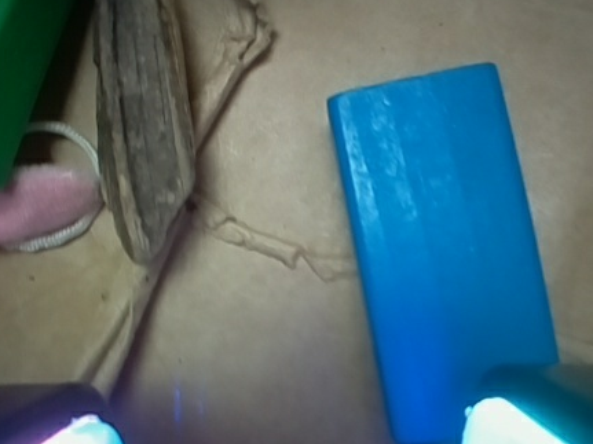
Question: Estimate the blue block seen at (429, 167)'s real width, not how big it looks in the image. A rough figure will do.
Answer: 3cm

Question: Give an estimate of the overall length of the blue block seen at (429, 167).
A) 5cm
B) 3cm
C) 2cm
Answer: A

